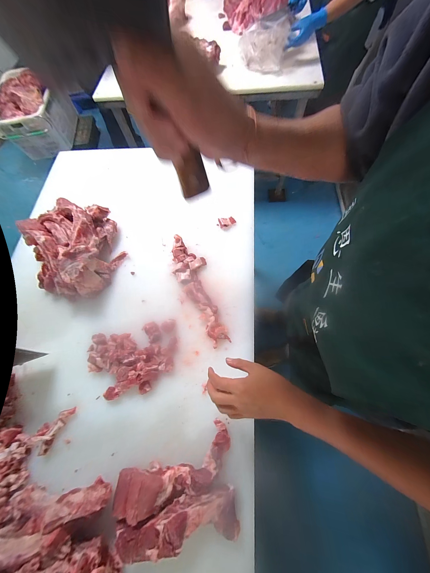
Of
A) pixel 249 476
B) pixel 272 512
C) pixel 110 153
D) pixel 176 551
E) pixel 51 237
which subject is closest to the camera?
pixel 176 551

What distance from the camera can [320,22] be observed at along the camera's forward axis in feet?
2.749

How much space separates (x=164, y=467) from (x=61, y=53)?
1.992 feet

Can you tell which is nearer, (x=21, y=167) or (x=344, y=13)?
(x=344, y=13)

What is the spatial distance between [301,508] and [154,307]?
167.1 cm

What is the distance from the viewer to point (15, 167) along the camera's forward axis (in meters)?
1.693

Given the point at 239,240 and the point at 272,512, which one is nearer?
the point at 239,240

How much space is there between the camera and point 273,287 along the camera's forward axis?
4.661 ft

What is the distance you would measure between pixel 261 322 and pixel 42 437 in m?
1.051

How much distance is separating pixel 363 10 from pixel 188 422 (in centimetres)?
166.6

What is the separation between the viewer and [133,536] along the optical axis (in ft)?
1.134

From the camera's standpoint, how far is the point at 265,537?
45.03 inches

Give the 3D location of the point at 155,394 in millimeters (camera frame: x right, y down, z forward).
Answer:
(-140, 256, 470)

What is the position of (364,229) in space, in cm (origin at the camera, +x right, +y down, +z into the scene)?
(15.0, -5.7, 20.0)

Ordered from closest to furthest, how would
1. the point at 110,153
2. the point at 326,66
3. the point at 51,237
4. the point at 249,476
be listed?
the point at 249,476
the point at 51,237
the point at 110,153
the point at 326,66

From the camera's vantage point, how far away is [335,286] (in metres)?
0.226

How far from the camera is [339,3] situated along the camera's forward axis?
79.9 cm

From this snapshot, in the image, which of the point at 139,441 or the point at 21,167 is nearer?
the point at 139,441

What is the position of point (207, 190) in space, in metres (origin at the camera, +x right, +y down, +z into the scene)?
(-0.010, -0.137, 0.283)

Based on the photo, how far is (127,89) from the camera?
0.152 m

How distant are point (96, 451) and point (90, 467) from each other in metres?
0.028

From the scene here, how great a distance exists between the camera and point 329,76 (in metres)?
1.093

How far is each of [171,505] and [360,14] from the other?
1.790 meters
